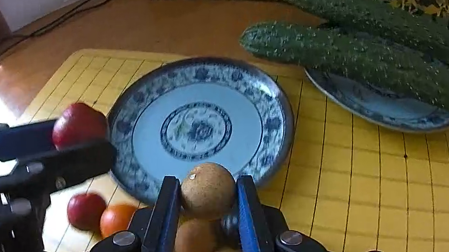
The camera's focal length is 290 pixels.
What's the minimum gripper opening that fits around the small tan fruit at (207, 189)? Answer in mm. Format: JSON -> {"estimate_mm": 22}
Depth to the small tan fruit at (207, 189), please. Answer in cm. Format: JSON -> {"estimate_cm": 11}
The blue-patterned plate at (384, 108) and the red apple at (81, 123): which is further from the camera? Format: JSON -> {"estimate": "blue-patterned plate"}
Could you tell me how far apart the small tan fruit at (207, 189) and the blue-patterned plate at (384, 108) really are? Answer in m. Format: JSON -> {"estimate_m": 0.18}
